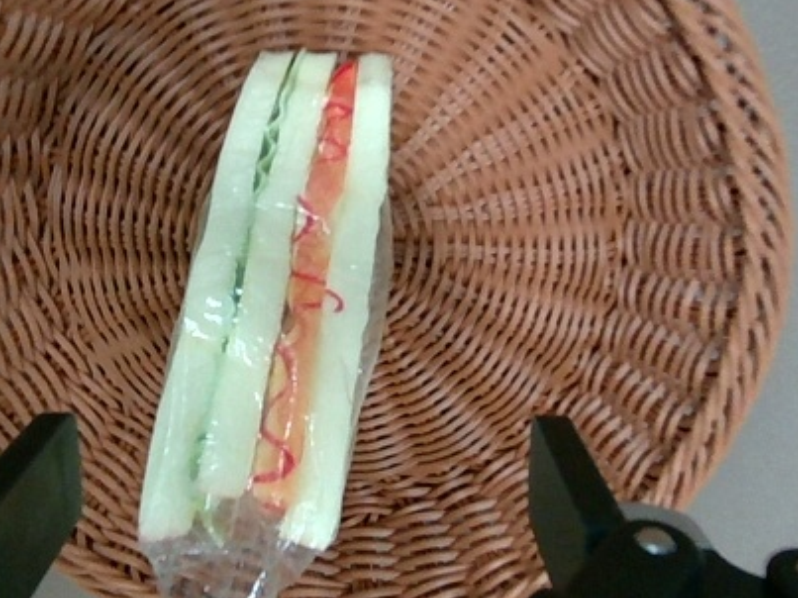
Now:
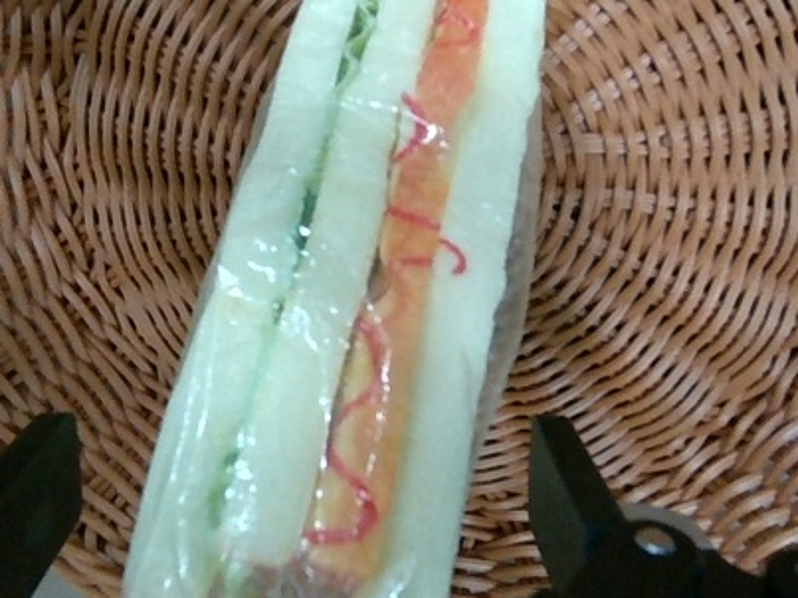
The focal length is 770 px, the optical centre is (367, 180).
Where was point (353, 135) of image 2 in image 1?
[266, 226]
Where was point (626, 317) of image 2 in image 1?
[472, 334]
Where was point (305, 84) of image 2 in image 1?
[232, 192]
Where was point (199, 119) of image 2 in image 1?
[150, 210]
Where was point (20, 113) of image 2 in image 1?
[10, 213]
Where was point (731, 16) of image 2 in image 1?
[522, 121]
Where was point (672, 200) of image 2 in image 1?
[494, 249]
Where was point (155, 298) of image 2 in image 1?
[120, 348]
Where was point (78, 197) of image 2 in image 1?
[54, 273]
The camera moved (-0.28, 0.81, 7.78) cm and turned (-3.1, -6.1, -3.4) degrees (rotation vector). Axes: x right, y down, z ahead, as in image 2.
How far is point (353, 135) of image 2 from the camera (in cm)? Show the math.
Match in image 1: (266, 226)
Lens distortion: small
Corrected for the turn = (266, 226) rotated by (3.1, 6.1, 3.4) degrees = (347, 180)
Parallax in y = 180 - 135 = 45 px
Pixels from centre = 180 - 180 = 0 px
Depth = (focal length × move down - pixels from centre × move ahead) / parallax = (770 × 0.81 - 0 × 7.78) / 45 = (623.7 - 0) / 45 = 623.7 / 45 = 13.9 cm
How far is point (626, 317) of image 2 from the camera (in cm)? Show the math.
Match in image 1: (472, 334)
Lens distortion: small
Corrected for the turn = (472, 334) rotated by (3.1, 6.1, 3.4) degrees = (547, 302)
Parallax in x = 547 - 626 = -79 px
Pixels from centre = 547 - 367 = 180 px
Depth = (focal length × move right - pixels from centre × move ahead) / parallax = (770 × (-0.28) - 180 × 7.78) / (-79) = (-215.6 - 1400.4) / (-79) = -1616 / (-79) = 20.5 cm
